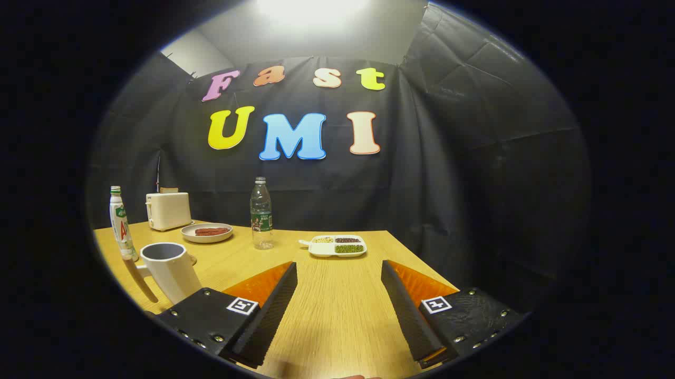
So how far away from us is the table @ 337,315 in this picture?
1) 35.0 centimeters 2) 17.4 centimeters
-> 2
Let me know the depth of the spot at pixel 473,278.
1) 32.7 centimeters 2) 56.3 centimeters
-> 2
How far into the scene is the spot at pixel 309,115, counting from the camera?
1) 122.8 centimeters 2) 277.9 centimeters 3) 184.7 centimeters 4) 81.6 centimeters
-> 4
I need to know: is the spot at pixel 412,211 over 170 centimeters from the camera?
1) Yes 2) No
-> 2
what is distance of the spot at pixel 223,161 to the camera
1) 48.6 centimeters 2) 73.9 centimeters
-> 2
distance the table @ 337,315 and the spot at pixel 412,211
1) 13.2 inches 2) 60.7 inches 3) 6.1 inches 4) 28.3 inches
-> 4
